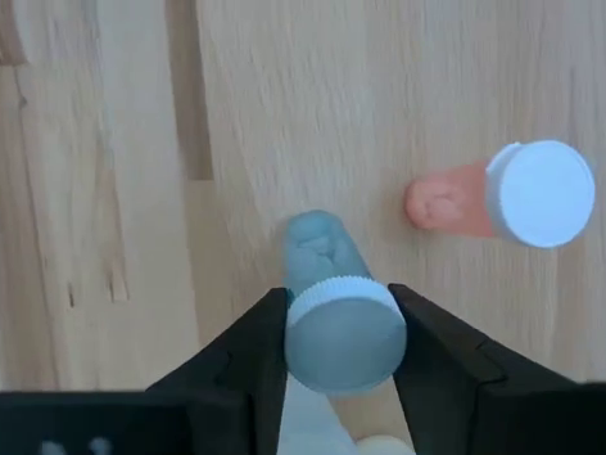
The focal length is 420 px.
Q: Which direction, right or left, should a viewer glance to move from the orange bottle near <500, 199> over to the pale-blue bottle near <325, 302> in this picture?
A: Left.
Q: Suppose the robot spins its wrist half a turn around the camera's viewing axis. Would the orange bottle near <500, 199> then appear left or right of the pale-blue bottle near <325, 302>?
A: Left.
